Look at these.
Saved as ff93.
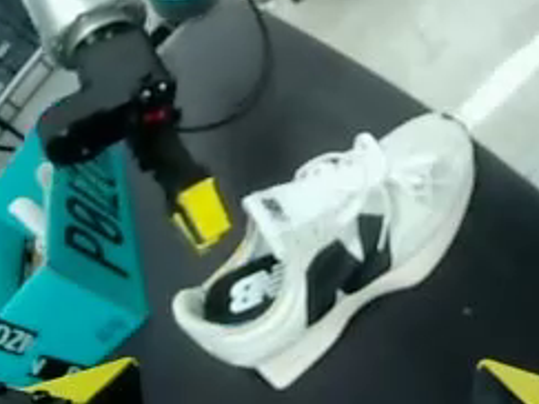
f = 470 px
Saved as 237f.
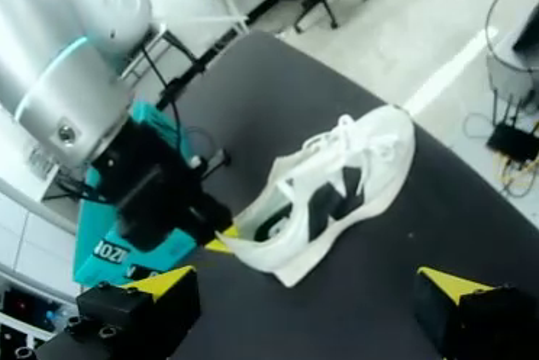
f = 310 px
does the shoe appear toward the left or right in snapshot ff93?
Right.

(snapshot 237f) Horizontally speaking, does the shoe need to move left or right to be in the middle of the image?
Left.

